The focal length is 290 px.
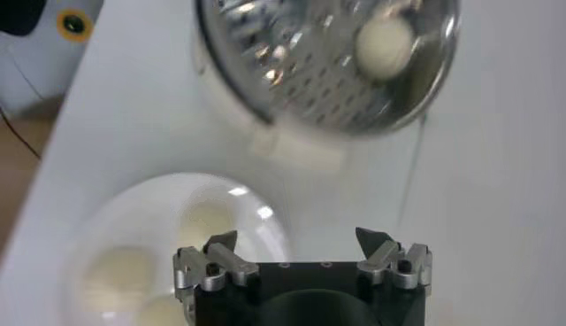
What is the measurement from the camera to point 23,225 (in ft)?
1.190

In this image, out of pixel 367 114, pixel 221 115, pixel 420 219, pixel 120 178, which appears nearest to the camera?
pixel 367 114

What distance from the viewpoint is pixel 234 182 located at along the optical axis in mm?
460

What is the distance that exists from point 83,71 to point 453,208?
2.180 ft

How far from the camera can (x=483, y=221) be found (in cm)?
59.8

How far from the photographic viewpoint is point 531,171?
64.7 centimetres

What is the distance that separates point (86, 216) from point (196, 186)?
5.84 inches

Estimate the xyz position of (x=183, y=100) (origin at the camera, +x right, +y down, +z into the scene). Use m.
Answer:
(-0.151, -0.101, 0.433)

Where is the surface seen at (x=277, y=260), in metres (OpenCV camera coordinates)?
(-0.013, 0.148, 0.469)

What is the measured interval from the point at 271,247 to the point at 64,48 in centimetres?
80.3

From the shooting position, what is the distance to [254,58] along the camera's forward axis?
1.029 feet

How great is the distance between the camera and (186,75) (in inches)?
17.06

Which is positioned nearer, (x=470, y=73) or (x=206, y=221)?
(x=206, y=221)

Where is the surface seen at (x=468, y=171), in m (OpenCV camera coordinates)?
(0.371, 0.006, 0.587)

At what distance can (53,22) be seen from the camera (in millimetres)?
765

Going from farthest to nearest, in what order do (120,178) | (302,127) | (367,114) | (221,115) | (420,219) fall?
(420,219) → (221,115) → (120,178) → (367,114) → (302,127)

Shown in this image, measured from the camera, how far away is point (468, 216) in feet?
1.936

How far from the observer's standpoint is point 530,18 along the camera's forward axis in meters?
0.636

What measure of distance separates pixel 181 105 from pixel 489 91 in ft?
2.003

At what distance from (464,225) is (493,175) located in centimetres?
12.3

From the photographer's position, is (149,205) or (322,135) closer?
(322,135)

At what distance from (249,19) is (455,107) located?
0.469 m

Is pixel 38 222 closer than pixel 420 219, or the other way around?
pixel 38 222
